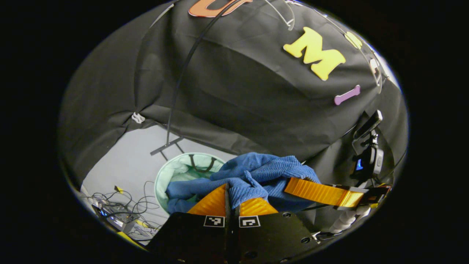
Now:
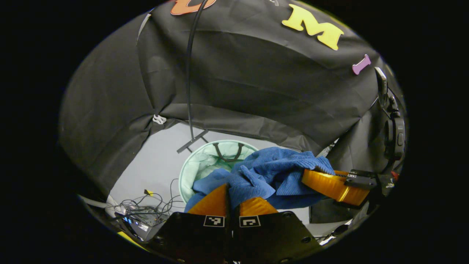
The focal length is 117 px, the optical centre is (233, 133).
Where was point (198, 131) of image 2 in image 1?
[173, 136]
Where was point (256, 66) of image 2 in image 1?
[242, 87]
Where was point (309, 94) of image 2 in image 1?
[285, 118]
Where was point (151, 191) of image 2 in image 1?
[121, 188]
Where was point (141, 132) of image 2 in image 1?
[119, 127]
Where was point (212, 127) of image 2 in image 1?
[187, 135]
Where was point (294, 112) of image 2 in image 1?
[266, 133]
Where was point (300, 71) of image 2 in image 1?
[282, 97]
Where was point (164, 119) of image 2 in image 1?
[143, 119]
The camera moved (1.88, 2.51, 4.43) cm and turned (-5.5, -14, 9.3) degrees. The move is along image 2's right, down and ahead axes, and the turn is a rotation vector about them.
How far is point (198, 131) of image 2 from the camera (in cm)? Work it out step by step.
Match in image 1: (173, 136)
Lens distortion: too large to triangulate
Estimated depth ≈ 97.0 cm
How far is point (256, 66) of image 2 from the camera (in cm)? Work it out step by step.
Match in image 1: (242, 87)
Lens distortion: too large to triangulate
Estimated depth ≈ 50.0 cm
